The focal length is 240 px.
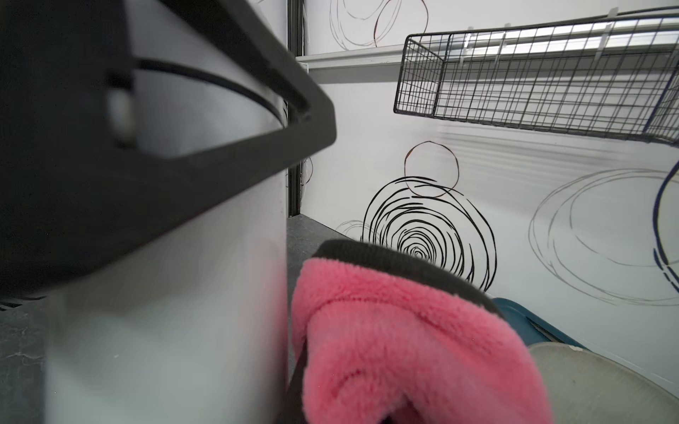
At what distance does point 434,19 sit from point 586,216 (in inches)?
15.91

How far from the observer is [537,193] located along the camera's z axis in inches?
15.83

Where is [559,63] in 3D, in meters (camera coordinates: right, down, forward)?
(0.322, -0.195, 0.334)

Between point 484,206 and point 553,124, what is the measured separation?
6.21 inches

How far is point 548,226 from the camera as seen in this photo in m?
0.40

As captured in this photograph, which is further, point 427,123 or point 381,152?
point 381,152

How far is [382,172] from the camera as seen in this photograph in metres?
0.60

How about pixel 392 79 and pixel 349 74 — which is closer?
pixel 392 79

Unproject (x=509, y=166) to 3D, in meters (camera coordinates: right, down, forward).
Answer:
(0.315, -0.074, 0.421)

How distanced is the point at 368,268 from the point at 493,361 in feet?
0.13

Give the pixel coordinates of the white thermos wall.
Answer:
(165,311)

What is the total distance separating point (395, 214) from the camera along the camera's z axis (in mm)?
594

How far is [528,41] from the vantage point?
337 mm

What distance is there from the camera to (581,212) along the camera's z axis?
1.212 ft

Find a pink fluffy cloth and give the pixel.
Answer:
[404, 349]

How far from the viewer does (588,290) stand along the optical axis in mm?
378

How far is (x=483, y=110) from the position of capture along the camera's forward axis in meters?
0.41

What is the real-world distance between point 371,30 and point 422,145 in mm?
269

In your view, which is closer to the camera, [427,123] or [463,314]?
[463,314]
